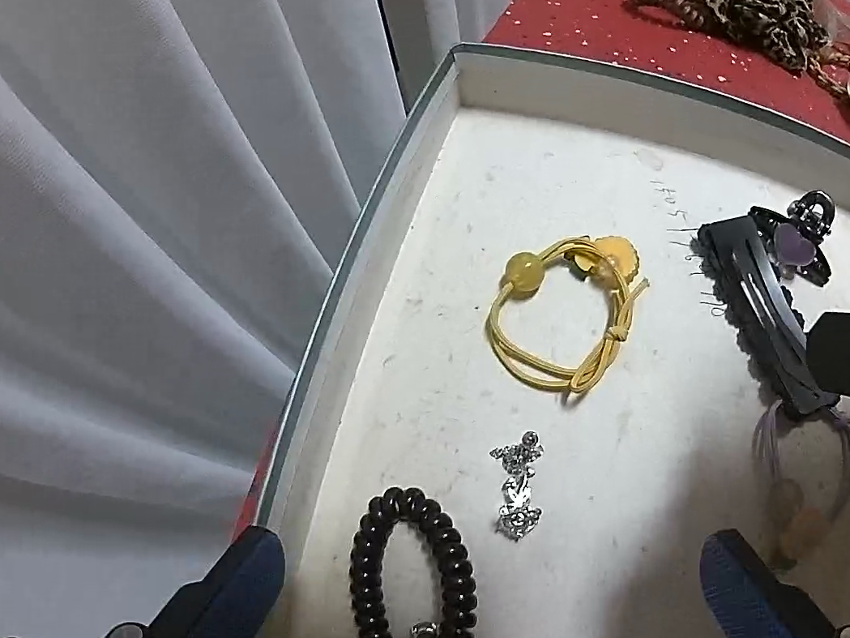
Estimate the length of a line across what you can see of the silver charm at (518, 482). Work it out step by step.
Actual size ≈ 2.9 cm
Endpoints: (515, 444), (524, 536)
Size in pixels = √((524 - 515)² + (536 - 444)²) = 92 px
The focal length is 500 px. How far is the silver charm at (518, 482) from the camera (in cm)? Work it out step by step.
Distance from the camera = focal length · actual size / size in pixels = 500 · 2.9 / 92 = 15.8 cm
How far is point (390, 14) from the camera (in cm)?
46.6
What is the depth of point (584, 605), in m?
0.14
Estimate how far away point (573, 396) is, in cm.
16.2
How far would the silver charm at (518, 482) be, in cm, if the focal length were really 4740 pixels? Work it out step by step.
Distance from the camera = focal length · actual size / size in pixels = 4740 · 2.9 / 92 = 149.4 cm
